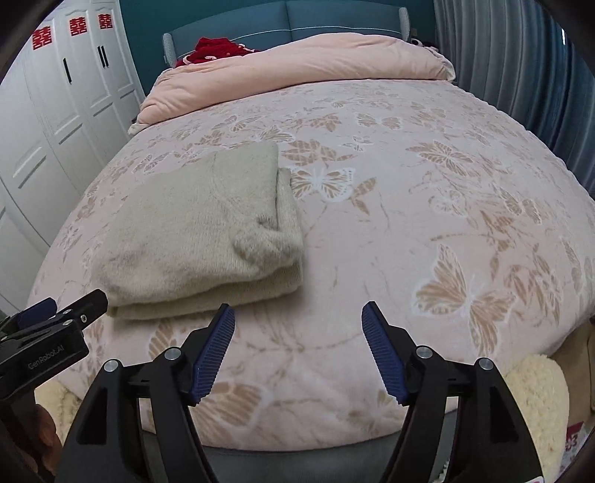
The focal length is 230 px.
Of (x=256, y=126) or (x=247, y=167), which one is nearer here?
(x=247, y=167)

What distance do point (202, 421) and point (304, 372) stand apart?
10.9 centimetres

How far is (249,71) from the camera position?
73.1 centimetres

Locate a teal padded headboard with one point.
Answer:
(334, 18)

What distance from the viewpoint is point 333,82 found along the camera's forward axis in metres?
0.812

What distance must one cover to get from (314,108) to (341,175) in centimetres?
37.0

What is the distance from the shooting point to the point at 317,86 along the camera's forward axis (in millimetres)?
763

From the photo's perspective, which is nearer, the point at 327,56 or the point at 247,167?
the point at 247,167

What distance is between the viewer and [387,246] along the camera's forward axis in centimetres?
24.0

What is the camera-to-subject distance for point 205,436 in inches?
5.80

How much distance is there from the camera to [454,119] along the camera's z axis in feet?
1.666

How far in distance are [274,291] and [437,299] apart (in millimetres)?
157

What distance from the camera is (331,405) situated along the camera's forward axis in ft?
0.511

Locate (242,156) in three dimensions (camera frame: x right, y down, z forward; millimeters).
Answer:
(-76, -125, 286)

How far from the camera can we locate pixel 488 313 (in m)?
0.171

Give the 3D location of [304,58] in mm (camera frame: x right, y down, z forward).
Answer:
(25, -858, 772)

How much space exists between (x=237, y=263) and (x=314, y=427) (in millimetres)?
151
